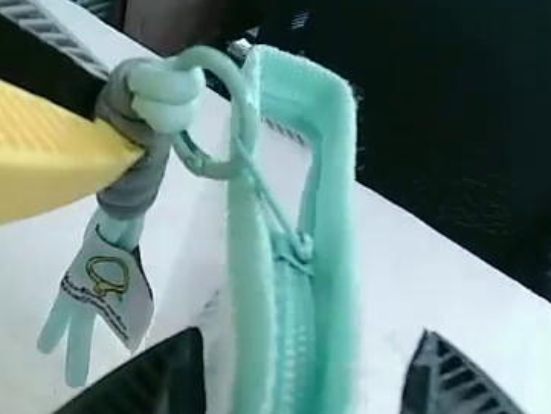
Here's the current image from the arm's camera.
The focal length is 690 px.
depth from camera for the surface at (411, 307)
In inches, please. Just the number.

17.8

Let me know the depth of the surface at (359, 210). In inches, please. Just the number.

20.1

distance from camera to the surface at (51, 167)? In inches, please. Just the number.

4.0

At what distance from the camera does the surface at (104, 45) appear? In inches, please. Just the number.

21.6

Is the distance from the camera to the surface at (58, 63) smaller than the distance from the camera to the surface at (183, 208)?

Yes

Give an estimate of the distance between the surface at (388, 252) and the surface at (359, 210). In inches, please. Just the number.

1.7

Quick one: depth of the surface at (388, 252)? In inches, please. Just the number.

19.2

